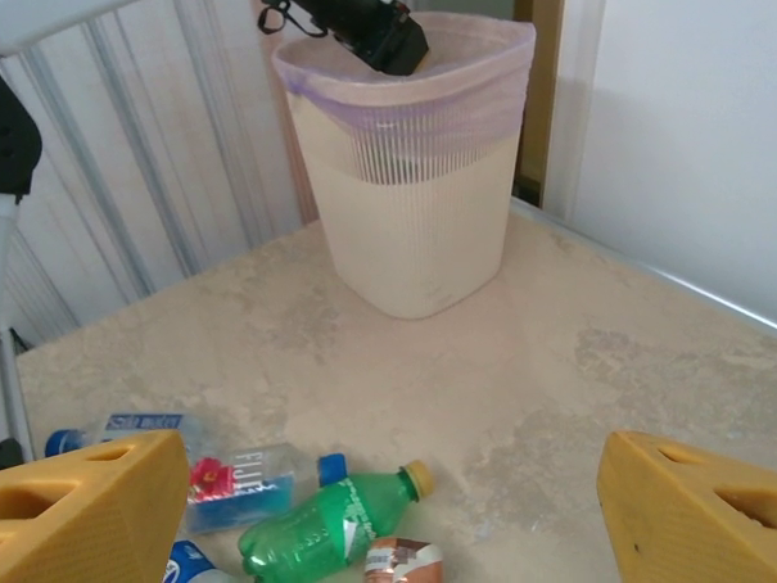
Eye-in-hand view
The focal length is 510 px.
**Suppose the picture is rotated 180 degrees. Which side of the gripper would the green bottle located at (302, 545) then be on, left or right?**
right

**As the camera sees it, are both 'the gripper isn't left of the green bottle located at (302, 545)' and 'the green bottle located at (302, 545) isn't right of the gripper' true?**
yes

